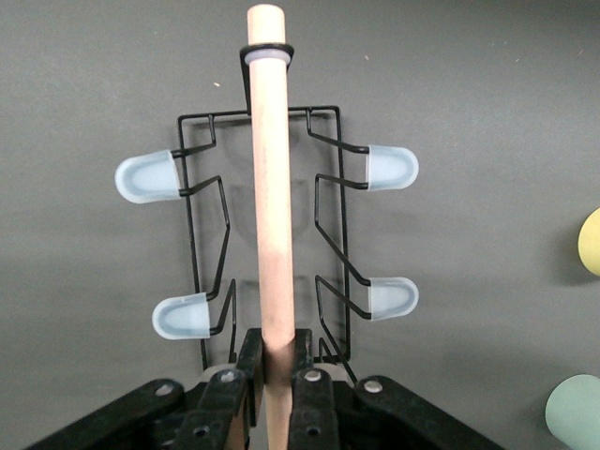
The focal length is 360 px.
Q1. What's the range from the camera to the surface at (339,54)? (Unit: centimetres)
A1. Around 31.7 centimetres.

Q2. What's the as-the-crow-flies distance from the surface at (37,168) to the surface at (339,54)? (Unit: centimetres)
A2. Estimated: 27.3 centimetres.

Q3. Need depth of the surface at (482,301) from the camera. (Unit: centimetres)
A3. Looks like 35.4 centimetres.

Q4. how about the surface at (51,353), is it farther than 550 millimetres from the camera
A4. nope

